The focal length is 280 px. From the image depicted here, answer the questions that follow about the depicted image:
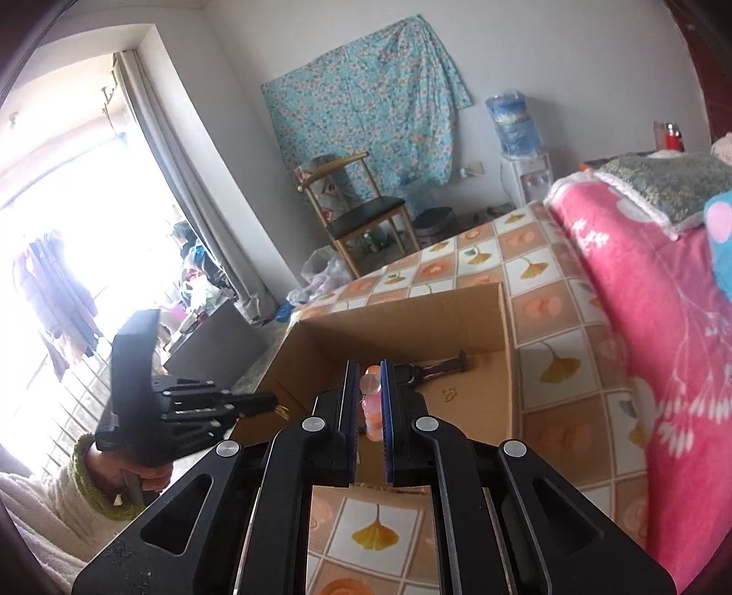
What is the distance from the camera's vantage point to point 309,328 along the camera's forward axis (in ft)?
1.392

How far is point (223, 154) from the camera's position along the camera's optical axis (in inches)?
51.89

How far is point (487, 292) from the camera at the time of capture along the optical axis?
294 mm

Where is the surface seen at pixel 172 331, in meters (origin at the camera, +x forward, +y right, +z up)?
(1.379, -1.222, -0.183)

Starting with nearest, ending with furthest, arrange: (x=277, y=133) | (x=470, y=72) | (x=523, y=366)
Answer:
(x=523, y=366)
(x=470, y=72)
(x=277, y=133)

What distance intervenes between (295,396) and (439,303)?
238 mm

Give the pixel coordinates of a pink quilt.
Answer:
[641,320]

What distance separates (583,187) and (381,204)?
1043mm

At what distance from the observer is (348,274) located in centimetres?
165.5

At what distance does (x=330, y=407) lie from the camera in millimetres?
97

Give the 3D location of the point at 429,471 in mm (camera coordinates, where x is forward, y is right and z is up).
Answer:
(69, 16, -48)

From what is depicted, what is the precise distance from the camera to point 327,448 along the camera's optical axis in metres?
0.078

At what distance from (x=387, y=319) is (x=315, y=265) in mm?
1515

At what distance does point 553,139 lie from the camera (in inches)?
52.73

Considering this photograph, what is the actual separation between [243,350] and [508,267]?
1452mm

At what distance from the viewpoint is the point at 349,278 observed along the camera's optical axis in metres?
1.659

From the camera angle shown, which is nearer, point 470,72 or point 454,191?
point 470,72

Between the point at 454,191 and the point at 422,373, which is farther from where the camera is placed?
the point at 454,191
